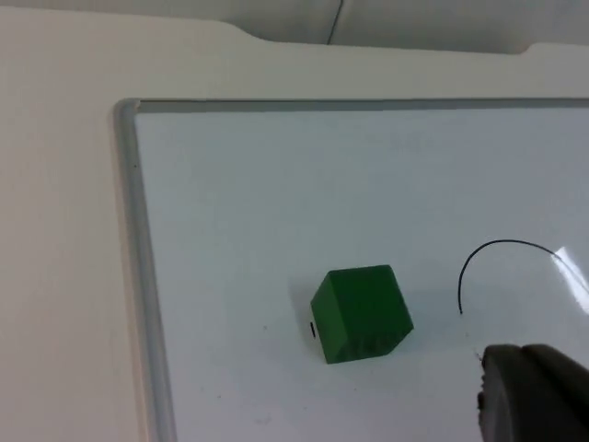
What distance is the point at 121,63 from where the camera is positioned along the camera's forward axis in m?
0.535

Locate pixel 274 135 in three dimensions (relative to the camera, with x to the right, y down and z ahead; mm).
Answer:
(-22, -89, 527)

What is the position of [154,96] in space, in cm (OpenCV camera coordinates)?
(-13.2, -12.4, 52.1)

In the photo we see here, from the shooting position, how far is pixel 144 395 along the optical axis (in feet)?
1.194

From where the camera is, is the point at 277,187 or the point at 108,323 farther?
the point at 277,187

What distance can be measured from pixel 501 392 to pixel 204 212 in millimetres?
375

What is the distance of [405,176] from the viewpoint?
53.8 cm

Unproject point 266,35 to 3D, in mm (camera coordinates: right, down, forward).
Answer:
(-37, -225, 652)

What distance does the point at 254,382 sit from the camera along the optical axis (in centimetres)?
38.7

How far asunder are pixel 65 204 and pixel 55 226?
0.070 ft

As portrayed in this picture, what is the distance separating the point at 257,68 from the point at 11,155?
0.824ft

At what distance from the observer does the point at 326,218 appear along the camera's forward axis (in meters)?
0.485

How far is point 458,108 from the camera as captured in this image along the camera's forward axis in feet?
2.037

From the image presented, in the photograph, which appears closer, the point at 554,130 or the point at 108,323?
the point at 108,323

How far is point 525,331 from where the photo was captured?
46.8cm

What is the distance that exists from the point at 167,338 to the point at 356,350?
130 millimetres

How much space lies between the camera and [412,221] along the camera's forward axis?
507 mm

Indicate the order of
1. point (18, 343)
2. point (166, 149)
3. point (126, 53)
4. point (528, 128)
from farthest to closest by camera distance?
point (528, 128)
point (126, 53)
point (166, 149)
point (18, 343)

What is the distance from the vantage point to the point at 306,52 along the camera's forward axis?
61.9 cm

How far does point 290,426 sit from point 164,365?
0.306 ft

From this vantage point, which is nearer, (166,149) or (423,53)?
(166,149)

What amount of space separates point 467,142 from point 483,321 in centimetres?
21.0

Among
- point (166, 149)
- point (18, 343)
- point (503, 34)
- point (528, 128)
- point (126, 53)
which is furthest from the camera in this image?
point (503, 34)
